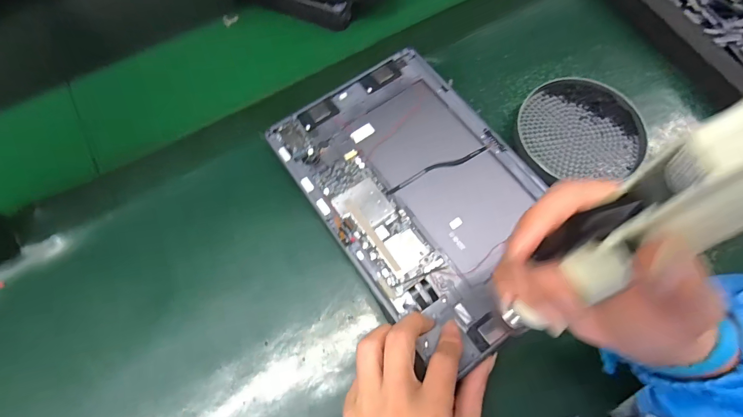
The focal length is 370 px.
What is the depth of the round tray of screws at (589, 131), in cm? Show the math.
Opposite edges: (513, 132), (647, 133)
Physical size ~ 12.7 cm
Size in the image = sqrt((647 - 513)**2 + (133 - 132)**2) = 134 px
Distance = focal length * physical size / size in the image = 370 * 12.7 / 134 = 35.1 cm
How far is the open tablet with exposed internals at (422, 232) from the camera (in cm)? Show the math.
Opposite edges: (340, 86), (510, 335)
Physical size ~ 25.6 cm
Size in the image = sqrt((510 - 340)**2 + (335 - 86)**2) = 301 px
Distance = focal length * physical size / size in the image = 370 * 25.6 / 301 = 31.5 cm
